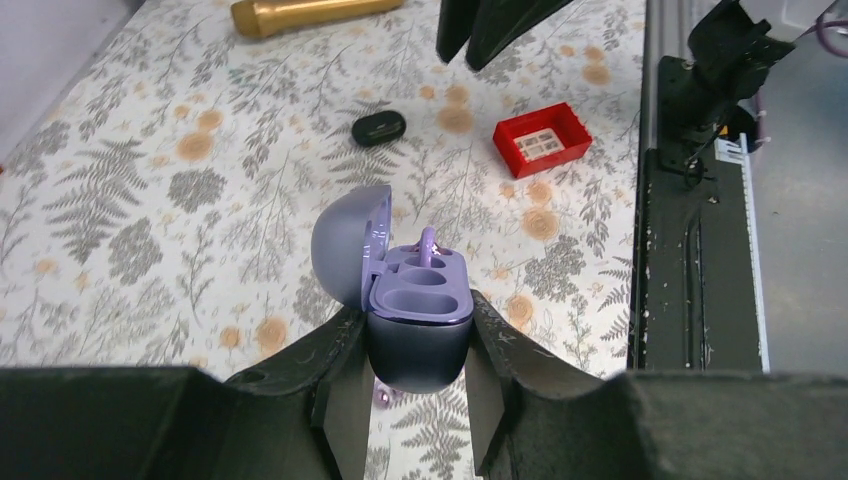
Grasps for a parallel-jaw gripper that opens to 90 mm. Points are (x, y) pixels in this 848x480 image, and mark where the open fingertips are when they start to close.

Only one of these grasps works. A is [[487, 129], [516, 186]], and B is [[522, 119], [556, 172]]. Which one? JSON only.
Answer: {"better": "B", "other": "off_balance"}

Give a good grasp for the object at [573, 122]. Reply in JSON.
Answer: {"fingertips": [[530, 193], [536, 148]]}

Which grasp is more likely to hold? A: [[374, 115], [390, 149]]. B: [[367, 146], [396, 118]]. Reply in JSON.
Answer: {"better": "A", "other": "finger_hits_object"}

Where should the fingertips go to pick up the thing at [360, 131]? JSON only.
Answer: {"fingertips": [[373, 107], [388, 159]]}

